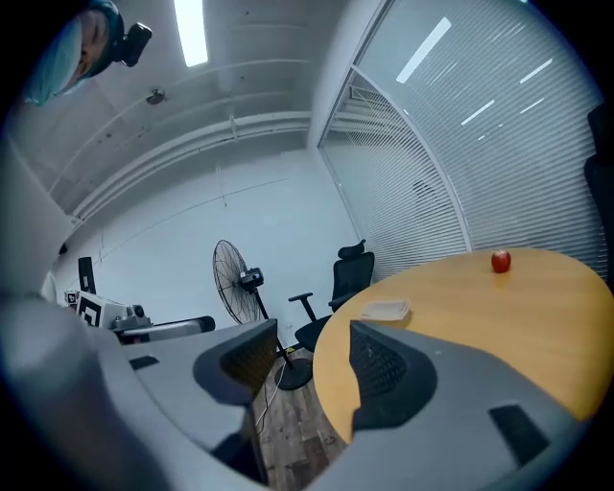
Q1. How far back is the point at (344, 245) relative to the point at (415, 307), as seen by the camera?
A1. 1491 millimeters

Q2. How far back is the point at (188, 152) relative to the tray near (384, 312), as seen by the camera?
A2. 935 millimeters

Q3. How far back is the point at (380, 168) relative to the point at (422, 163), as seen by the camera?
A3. 355 millimeters

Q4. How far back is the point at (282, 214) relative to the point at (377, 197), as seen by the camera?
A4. 657 millimeters

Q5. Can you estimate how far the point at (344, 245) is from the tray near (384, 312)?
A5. 1512 millimeters

